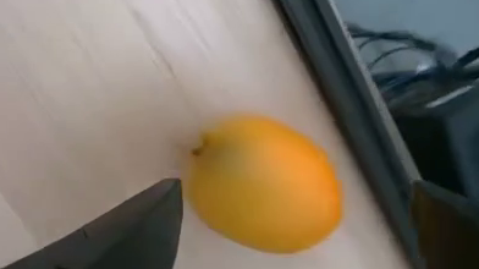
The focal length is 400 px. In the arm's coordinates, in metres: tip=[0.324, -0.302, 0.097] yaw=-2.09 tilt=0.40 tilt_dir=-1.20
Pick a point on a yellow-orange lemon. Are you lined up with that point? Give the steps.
Yellow-orange lemon: pixel (263, 185)
Where the gripper would land: (258, 167)
Offset right in the picture ≈ 0.003 m
Offset up in the picture ≈ -0.007 m
Picture right, in the arm's axes = (cos(yaw), sin(yaw)) = (cos(-2.09), sin(-2.09)) = (-0.496, -0.868)
Picture up, in the arm's axes = (-sin(yaw), cos(yaw)) = (0.868, -0.496)
Move = offset right * picture right + offset up * picture up = 0.003 * (-0.496, -0.868) + (-0.007) * (0.868, -0.496) = (-0.008, 0.001) m
Target = tip + move = (0.324, -0.302) + (-0.008, 0.001) = (0.316, -0.301) m
Distance to move = sqrt((-0.008)^2 + 0.001^2) = 0.008 m
Lined up (within 0.02 m)? 0.008 < 0.02, so yes
